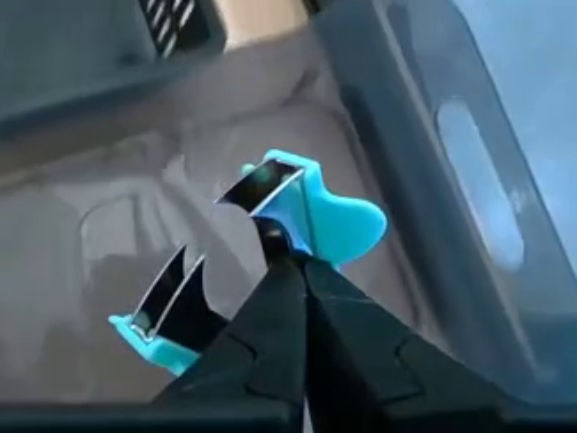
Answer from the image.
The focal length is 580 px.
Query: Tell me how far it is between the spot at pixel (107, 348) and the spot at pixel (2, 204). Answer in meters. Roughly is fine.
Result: 0.07 meters
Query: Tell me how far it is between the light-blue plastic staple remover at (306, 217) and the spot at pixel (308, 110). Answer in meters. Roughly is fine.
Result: 0.13 meters
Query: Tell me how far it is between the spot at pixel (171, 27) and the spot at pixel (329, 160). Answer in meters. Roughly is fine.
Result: 0.08 meters
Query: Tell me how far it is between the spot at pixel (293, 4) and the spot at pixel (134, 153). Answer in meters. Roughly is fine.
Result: 0.10 meters
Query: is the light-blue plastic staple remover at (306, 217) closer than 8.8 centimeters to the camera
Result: No
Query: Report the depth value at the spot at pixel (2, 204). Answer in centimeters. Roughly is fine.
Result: 21 centimeters
